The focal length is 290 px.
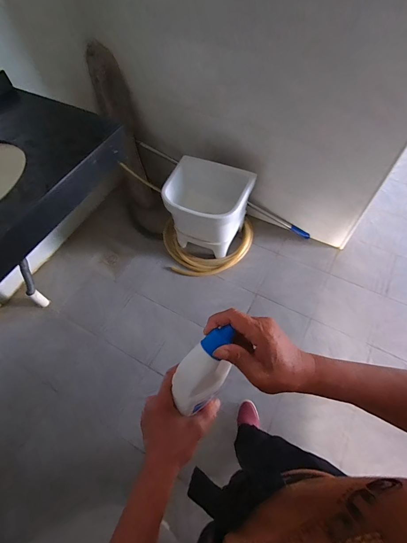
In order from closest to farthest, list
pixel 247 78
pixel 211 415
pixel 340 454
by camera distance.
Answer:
1. pixel 211 415
2. pixel 340 454
3. pixel 247 78

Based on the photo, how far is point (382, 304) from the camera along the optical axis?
5.363ft

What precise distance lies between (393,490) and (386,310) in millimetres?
1656

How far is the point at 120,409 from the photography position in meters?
1.423

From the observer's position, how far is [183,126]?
5.640 feet

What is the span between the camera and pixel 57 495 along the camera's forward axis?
1274mm

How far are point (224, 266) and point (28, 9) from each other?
143.2 cm

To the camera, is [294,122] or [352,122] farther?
[294,122]

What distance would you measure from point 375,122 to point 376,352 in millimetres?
1080

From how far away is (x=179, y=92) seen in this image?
1.573m

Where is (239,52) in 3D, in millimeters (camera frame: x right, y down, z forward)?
(166, -1006, 1314)

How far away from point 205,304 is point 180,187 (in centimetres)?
67.0

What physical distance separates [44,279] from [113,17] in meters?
1.419

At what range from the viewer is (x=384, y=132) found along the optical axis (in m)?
1.218

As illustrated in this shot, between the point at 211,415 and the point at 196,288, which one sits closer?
the point at 211,415

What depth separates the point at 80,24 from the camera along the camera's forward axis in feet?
4.606

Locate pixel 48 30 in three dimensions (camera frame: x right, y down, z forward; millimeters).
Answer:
(-655, -1020, 1212)

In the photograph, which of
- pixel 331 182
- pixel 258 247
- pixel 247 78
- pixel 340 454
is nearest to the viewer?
pixel 340 454

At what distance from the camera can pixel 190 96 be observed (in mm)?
1576

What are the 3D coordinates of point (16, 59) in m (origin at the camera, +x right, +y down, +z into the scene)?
(-0.780, -0.881, 1.191)

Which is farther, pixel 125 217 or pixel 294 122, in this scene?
pixel 125 217

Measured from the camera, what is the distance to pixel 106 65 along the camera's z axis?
154.1 centimetres

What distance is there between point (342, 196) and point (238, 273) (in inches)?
28.41
